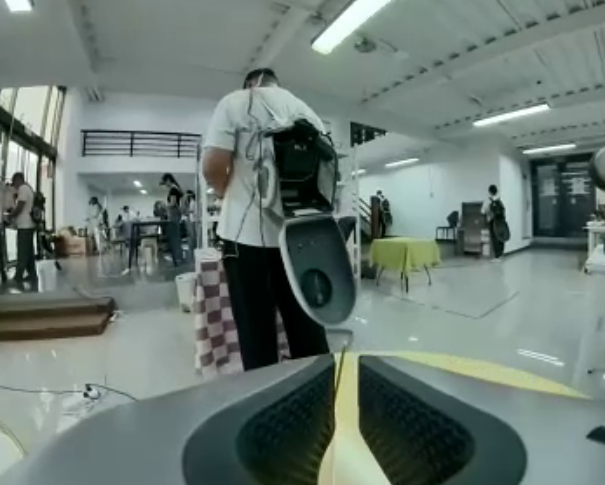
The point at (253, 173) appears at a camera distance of 3.5 ft.
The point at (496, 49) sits 6.9 ft from the camera.
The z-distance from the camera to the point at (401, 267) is 11.2 ft.
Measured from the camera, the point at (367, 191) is 21.1 ft away.
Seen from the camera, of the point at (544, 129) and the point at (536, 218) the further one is the point at (536, 218).
